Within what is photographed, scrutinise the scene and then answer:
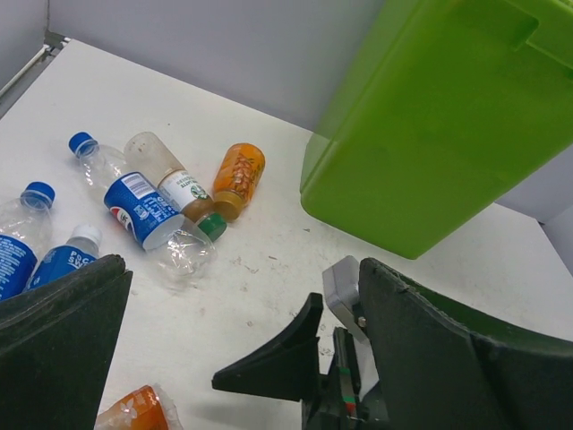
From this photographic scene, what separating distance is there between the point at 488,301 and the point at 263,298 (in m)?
0.428

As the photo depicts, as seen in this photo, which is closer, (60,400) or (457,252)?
(60,400)

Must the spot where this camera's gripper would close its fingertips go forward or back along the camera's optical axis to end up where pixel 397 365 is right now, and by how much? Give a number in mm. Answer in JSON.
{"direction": "back", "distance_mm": 38}

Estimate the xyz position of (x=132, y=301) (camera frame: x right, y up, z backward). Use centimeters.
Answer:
(-16.6, -9.2, -40.1)

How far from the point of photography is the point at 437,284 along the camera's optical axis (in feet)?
2.150

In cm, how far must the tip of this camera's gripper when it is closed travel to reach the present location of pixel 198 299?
31.4

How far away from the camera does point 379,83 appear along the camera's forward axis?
1.578 feet

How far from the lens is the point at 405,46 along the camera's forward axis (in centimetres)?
44.7

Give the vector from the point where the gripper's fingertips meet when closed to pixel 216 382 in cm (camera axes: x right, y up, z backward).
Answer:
(-4.3, -12.5, -17.8)

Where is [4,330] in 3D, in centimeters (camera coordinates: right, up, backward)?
(-5.7, -2.3, -7.3)

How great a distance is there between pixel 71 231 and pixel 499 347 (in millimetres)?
450

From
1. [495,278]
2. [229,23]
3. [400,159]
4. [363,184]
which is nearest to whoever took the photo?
[400,159]

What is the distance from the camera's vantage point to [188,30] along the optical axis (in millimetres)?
661

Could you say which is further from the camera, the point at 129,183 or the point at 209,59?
the point at 209,59

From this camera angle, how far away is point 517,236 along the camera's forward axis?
0.888m

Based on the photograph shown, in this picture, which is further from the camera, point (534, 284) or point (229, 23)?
point (534, 284)

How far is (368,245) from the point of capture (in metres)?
0.642

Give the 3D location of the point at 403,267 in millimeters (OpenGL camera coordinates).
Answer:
(188, -85, -645)

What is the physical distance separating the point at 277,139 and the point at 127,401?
54.4 cm

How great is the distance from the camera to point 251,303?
0.468 meters

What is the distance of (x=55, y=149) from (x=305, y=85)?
0.454m

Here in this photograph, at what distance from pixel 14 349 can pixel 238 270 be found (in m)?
0.420

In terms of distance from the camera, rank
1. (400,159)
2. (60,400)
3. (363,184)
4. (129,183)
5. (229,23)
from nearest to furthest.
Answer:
1. (60,400)
2. (129,183)
3. (400,159)
4. (363,184)
5. (229,23)

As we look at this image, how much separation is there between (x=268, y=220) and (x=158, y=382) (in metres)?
0.279

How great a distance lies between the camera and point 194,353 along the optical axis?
1.303 feet

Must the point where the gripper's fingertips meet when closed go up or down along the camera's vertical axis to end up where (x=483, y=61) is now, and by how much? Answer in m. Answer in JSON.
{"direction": "up", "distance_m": 0.181}

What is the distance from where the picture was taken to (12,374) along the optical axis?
74 mm
